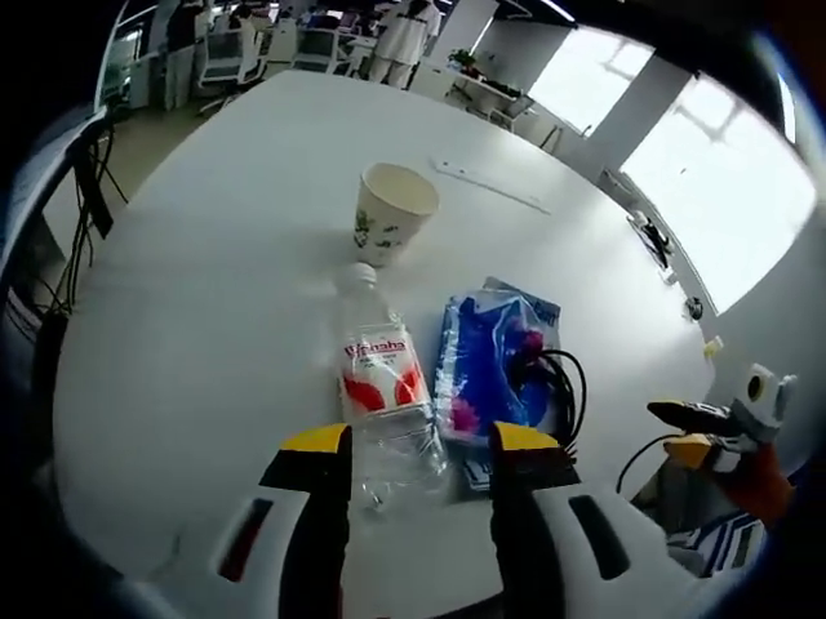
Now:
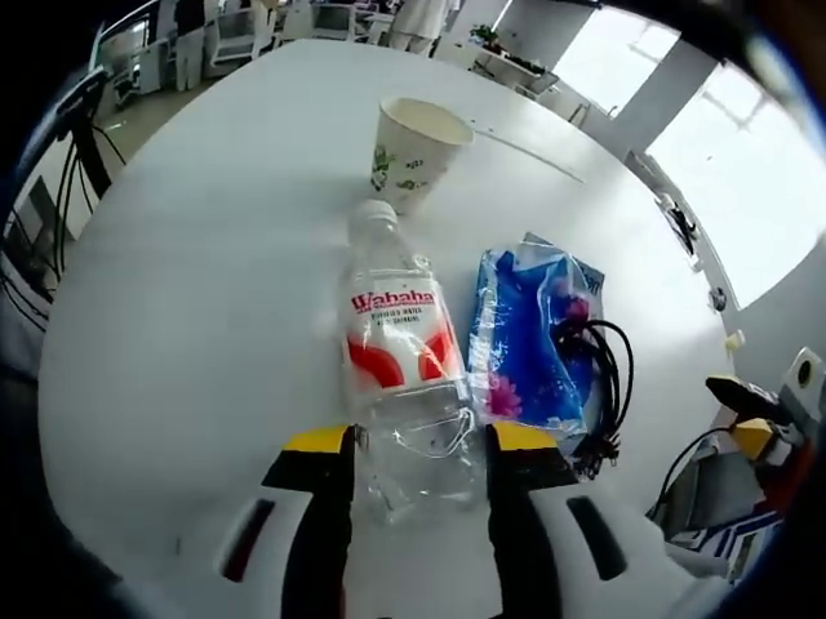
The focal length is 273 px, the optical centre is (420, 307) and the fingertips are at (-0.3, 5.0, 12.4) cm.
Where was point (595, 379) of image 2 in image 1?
[551, 399]
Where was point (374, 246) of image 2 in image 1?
[359, 305]
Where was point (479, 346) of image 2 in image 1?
[443, 377]
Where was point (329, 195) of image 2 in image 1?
[317, 246]
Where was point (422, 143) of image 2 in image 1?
[397, 213]
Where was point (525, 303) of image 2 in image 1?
[484, 340]
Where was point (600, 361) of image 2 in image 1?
[556, 384]
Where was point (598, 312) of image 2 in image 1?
[553, 341]
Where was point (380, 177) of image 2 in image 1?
[361, 236]
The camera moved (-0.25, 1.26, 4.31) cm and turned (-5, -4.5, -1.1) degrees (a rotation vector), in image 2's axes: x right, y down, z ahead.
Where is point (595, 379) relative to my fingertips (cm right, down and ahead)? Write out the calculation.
Same point in image 1: (551, 399)
Lens distortion: too large to triangulate
Estimated depth ≈ 19.5 cm
Right of the camera ≈ 15.2 cm
Down from the camera ≈ 6.3 cm
From the fingertips = (right, down, depth) - fingertips = (15.2, 6.3, 19.5) - (-0.3, 5.0, 12.4) = (15.5, 1.3, 7.1) cm
Between the fingers? no
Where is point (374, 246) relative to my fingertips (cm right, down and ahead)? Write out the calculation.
Same point in image 1: (359, 305)
Lens distortion: small
Corrected for the turn = (359, 305) rotated by (5, 4.5, 1.1) degrees = (381, 280)
Shift in y = 280 - 246 = 34 px
Pixels from centre = 280 - 307 = -27 px
Depth = (focal length * move down - pixels from centre * move ahead) / shift = (273 * 1.26 - (-27) * 4.31) / 34 = (343.98 - (-116.37)) / 34 = 460.35 / 34 = 13.5 cm
Right of the camera = (x - centre x) * depth / focal length = (374 - 420) * 13.5 / 273 = -2.3 cm
Down from the camera = (y - centre y) * depth / focal length = (246 - 307) * 13.5 / 273 = -3.0 cm
From the fingertips = (right, down, depth) - fingertips = (-2.3, -3.0, 13.5) - (-0.3, 5.0, 12.4) = (-2.0, -8.0, 1.1) cm
Between the fingers? no
